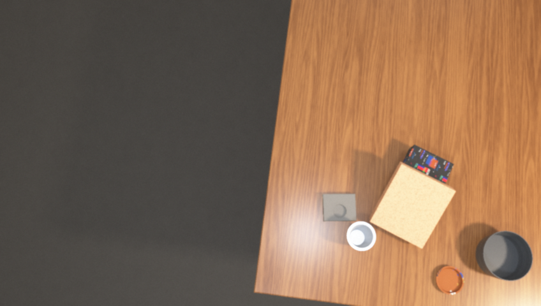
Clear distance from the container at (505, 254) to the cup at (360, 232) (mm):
222 millimetres
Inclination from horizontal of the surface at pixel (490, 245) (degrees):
0°
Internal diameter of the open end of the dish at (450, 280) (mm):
52 millimetres
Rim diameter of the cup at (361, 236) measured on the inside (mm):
49 millimetres
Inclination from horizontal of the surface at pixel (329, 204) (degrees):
0°
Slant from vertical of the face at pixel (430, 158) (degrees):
90°
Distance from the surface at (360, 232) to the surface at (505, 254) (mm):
313 millimetres
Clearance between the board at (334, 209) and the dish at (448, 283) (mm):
200 millimetres
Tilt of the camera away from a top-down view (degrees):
13°
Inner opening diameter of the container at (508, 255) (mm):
98 millimetres
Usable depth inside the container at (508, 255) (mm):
47 millimetres
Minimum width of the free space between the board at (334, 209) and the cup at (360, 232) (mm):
13 millimetres
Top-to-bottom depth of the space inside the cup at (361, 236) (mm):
51 millimetres
